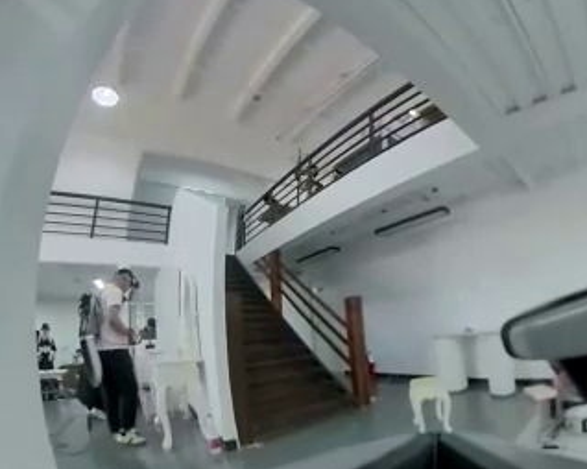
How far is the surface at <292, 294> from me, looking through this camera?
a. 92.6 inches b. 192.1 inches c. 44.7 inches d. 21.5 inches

b

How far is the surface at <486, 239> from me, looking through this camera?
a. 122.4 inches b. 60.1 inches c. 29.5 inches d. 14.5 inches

a

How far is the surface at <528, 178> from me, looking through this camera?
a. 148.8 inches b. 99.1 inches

b

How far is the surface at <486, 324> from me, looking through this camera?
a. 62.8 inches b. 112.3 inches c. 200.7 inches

b

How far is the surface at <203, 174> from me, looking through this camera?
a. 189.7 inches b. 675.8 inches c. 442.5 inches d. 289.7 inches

d

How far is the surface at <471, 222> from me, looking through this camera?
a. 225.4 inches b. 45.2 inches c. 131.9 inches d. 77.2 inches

c

